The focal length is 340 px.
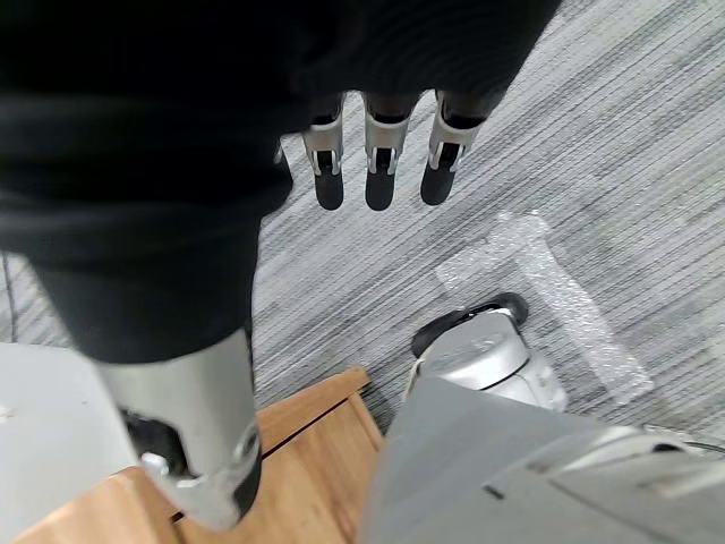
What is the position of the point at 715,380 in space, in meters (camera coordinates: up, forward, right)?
(-0.136, 0.479, 0.519)

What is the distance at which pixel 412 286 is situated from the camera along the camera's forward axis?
0.613 meters

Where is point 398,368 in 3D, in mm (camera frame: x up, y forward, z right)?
(-150, 612, 80)

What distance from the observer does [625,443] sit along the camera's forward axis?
5.15 inches

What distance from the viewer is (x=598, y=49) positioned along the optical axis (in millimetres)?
539

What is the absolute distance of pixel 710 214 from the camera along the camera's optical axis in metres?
0.487

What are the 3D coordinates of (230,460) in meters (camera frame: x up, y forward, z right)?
(-0.041, 0.079, -0.029)

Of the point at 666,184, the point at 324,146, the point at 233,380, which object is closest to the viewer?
the point at 233,380

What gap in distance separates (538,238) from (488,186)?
0.390 feet

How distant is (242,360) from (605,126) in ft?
2.227

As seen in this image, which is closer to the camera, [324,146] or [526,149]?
[324,146]

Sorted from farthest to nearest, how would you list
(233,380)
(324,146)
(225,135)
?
(324,146), (233,380), (225,135)

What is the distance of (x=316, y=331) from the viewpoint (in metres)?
0.671

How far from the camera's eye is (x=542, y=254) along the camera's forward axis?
55.3 centimetres

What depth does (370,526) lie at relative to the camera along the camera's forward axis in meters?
0.137

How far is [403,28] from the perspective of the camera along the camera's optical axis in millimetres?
53

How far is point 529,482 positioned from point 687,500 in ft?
0.152

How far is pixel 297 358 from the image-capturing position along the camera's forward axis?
0.688 meters

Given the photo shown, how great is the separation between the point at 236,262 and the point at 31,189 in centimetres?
2.8

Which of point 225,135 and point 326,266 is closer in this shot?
point 225,135

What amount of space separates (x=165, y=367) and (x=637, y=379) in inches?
25.76

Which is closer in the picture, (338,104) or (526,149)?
(338,104)

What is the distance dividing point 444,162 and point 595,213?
1.698 ft
